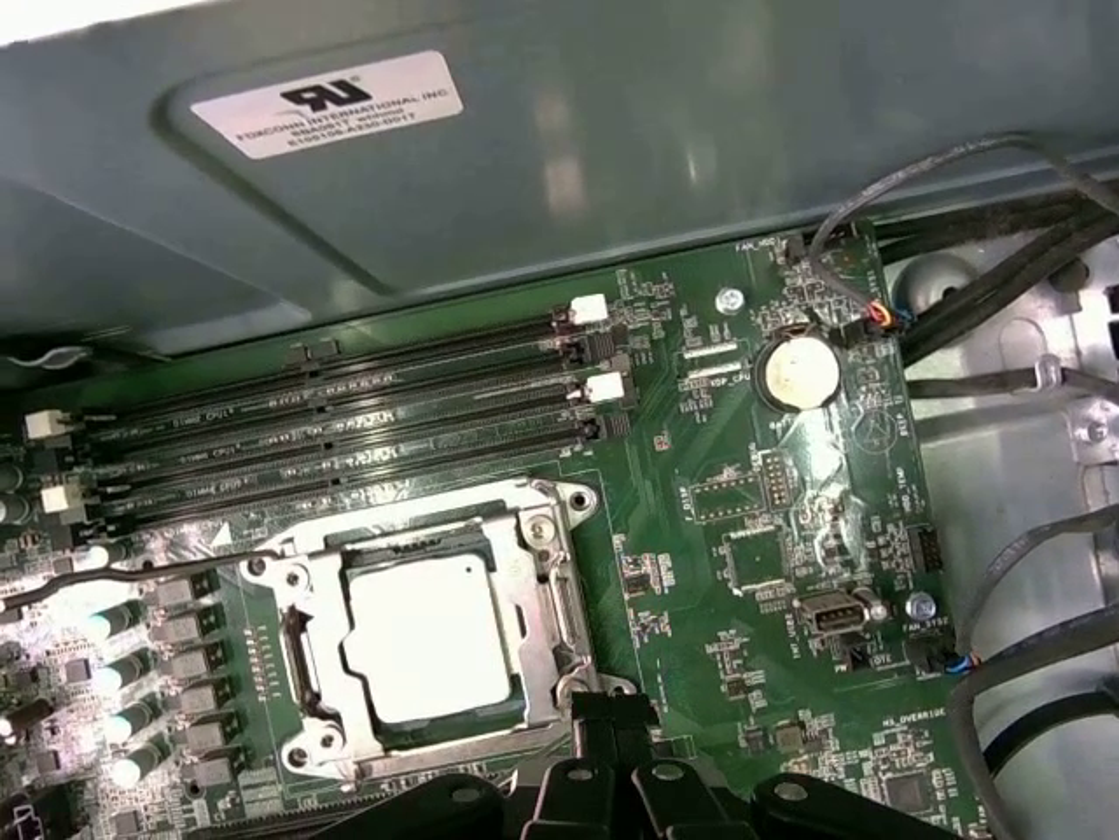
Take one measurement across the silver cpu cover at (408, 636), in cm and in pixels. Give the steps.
Physical size ~ 8.3 cm
Opposite edges: (288, 661), (581, 602)
Size in the image = sqrt((581 - 288)**2 + (661 - 602)**2) = 299 px
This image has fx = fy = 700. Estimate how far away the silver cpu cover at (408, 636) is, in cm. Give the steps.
Distance = focal length * physical size / size in the image = 700 * 8.3 / 299 = 19.4 cm
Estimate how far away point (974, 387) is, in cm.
20.8
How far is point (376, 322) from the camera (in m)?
0.195
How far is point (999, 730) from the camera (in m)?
0.203
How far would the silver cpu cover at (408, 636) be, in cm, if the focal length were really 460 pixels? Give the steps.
Distance = focal length * physical size / size in the image = 460 * 8.3 / 299 = 12.8 cm
